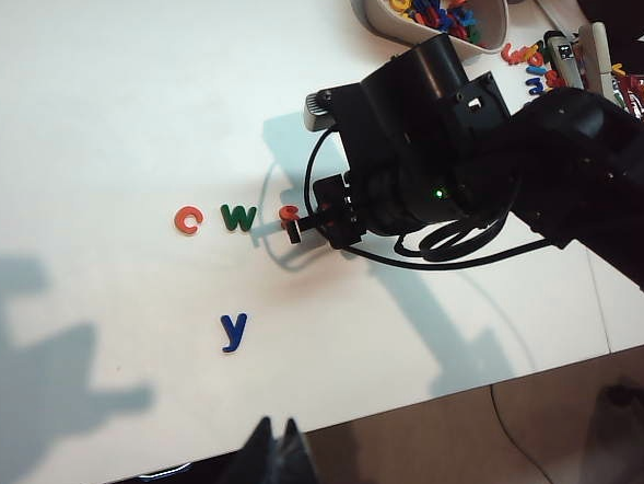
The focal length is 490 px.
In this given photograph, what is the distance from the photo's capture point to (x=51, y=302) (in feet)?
1.27

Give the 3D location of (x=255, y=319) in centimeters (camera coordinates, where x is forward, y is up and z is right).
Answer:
(45.1, -7.0, -6.0)

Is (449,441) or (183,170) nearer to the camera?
(183,170)

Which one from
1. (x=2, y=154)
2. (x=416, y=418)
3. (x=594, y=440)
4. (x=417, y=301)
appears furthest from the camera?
(x=594, y=440)

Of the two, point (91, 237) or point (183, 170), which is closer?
point (91, 237)

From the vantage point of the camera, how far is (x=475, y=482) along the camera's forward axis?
138.8cm

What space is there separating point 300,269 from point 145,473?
211 millimetres

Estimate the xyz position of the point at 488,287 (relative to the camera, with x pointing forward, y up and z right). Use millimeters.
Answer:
(569, -52, 191)

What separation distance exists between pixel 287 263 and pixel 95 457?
21.9 cm

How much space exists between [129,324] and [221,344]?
0.253ft

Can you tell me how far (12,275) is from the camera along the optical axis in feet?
1.25

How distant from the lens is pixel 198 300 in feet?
1.42

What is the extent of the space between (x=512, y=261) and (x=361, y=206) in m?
0.28

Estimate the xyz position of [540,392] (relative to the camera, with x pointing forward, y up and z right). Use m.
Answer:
(1.545, -0.466, 0.677)

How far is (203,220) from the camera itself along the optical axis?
0.45m

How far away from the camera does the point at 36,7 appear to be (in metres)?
0.42

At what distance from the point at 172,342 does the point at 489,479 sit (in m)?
1.30

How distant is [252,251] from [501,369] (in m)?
0.31

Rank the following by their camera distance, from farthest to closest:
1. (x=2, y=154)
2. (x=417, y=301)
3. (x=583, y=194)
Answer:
(x=417, y=301) → (x=2, y=154) → (x=583, y=194)

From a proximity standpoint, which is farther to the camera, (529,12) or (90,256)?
(529,12)

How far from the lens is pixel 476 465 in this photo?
1.40 metres

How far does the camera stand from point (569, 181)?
9.30 inches

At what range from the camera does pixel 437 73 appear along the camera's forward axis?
28.5 cm
